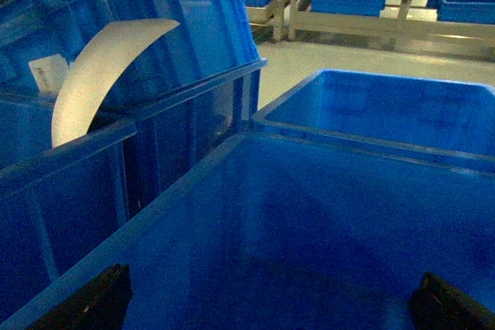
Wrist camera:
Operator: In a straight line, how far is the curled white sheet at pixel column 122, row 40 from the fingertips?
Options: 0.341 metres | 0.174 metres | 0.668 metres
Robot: 0.341 metres
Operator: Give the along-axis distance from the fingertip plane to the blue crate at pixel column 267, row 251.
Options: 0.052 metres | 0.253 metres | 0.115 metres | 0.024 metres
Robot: 0.253 metres
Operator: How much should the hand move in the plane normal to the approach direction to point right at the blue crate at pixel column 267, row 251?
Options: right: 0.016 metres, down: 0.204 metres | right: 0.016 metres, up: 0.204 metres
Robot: right: 0.016 metres, down: 0.204 metres
